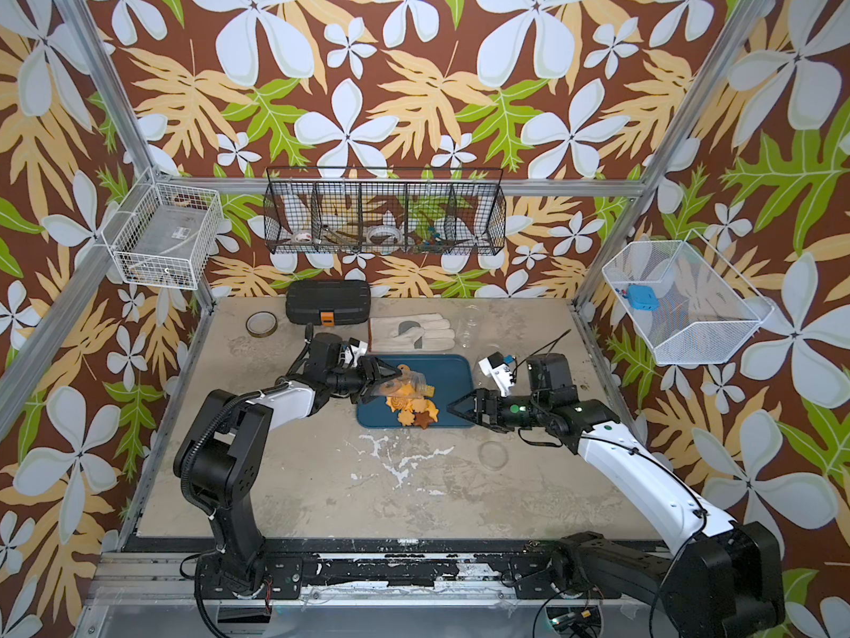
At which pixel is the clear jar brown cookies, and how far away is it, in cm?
(468, 330), 111.5 cm
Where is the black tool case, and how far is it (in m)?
(322, 303), 1.156 m
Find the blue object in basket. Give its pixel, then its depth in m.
(641, 297), 0.878 m
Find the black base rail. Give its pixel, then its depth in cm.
(408, 570), 77.1 cm
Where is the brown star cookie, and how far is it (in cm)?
(422, 419), 95.4 cm
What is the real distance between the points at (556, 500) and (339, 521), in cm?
47.8
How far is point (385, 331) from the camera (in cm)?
115.0
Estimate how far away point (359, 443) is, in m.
0.94
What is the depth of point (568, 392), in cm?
64.3
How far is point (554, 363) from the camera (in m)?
0.64
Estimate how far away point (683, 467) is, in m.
0.86
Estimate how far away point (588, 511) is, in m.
0.84
